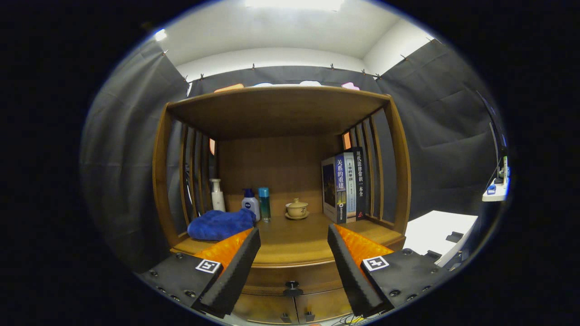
I'd like to know which is nearer the camera: the spot at pixel column 345, row 156 or the cabinet near column 281, row 180.
spot at pixel column 345, row 156
depth of the spot at pixel column 289, row 215
Measure in cm. Just the number.
50.9
Is the spot at pixel column 341, row 119 or the spot at pixel column 403, row 195 the nearer one?
spot at pixel column 403, row 195
how far is the cabinet near column 281, row 180 from the spot at pixel column 398, row 104 in real life
Measure in cm. Just the number.
130.0
Depth of the spot at pixel column 408, row 215 from the viewer (cm)? Just the number.
23.3
How far is the spot at pixel column 289, row 215 away from the spot at pixel column 341, row 119 (cm)? Just the number.
42.3
Find the distance between the spot at pixel column 210, row 89 and the camera. Measure in cm. Just the number.
99.5
